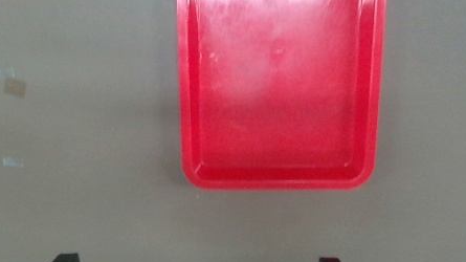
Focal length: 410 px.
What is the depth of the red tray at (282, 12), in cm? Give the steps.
Real size ≈ 26.1 cm
Edges: (180, 61), (380, 61)
Size in pixels = 380 - 180 = 200 px
Depth = focal length * real size / size in pixels = 410 * 26.1 / 200 = 53.5 cm
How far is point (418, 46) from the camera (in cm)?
54.6
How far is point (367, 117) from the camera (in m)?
0.548
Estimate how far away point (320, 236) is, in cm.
61.2
